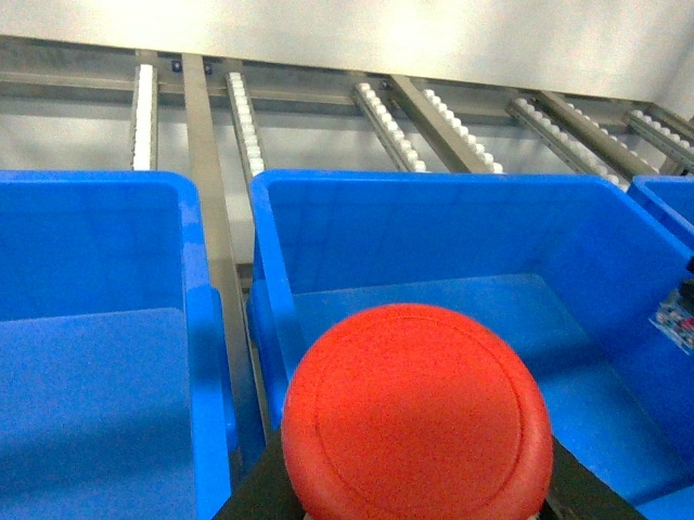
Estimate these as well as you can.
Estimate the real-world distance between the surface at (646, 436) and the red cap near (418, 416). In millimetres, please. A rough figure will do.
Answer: About 550 mm.
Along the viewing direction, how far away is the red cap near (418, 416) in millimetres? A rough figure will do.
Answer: About 61 mm.
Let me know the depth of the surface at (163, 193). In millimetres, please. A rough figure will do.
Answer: About 347 mm.
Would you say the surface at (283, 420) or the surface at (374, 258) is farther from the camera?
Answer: The surface at (374, 258).
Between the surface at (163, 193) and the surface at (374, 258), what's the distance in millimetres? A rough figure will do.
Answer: About 231 mm.
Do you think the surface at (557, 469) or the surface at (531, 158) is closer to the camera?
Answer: The surface at (557, 469).
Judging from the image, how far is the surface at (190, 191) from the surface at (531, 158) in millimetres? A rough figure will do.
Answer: About 1244 mm.
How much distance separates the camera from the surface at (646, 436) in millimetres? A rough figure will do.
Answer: About 482 mm.
